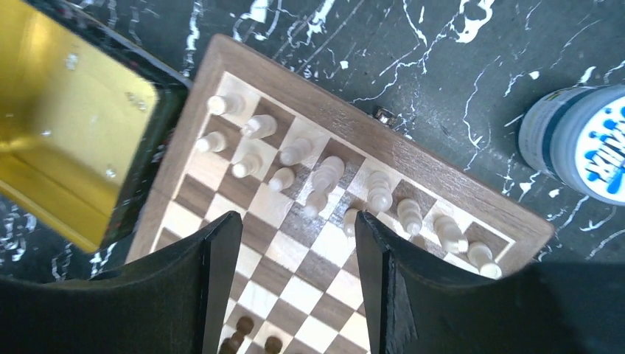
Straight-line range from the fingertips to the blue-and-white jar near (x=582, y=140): 16 centimetres.
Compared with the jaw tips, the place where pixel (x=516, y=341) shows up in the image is lower.
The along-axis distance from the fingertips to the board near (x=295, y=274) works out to 3 centimetres.
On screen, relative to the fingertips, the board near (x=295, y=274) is lower.
